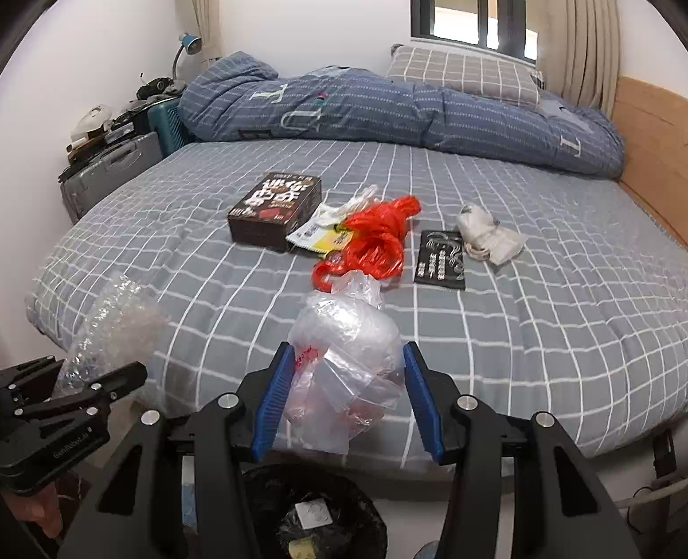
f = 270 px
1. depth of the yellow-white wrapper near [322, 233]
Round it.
0.36 meters
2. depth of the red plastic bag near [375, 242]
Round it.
0.31 meters
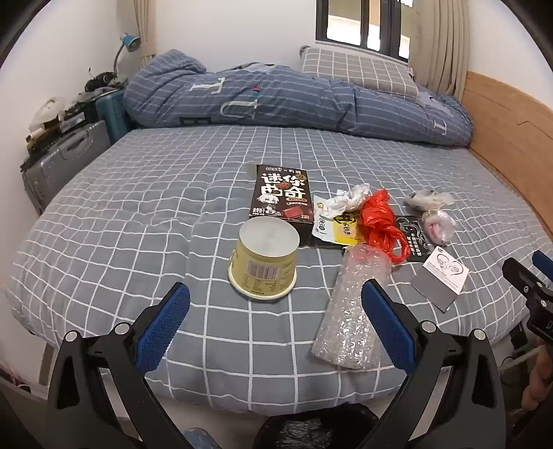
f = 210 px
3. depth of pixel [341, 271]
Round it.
0.23 meters
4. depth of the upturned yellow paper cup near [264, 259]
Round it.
0.21 meters
